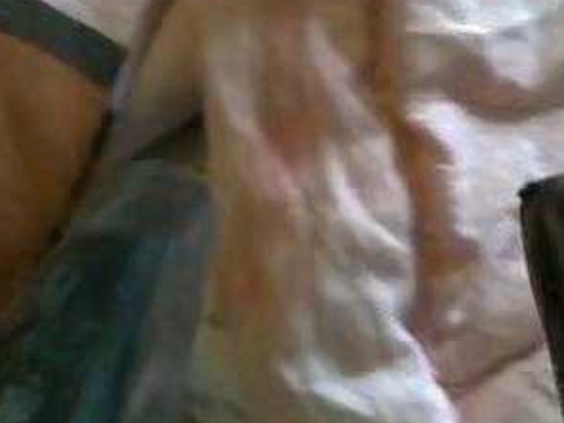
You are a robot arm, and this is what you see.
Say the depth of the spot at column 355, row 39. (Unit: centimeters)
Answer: The spot at column 355, row 39 sits about 16.5 centimeters away.
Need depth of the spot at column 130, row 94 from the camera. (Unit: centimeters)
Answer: Close to 19.2 centimeters.
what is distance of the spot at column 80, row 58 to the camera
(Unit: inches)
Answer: 7.5 inches or so.
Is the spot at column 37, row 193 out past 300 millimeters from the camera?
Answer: no
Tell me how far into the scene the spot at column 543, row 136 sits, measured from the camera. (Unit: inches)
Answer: Maybe 7.1 inches.
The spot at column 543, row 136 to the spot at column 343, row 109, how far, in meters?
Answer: The distance is about 0.052 meters.
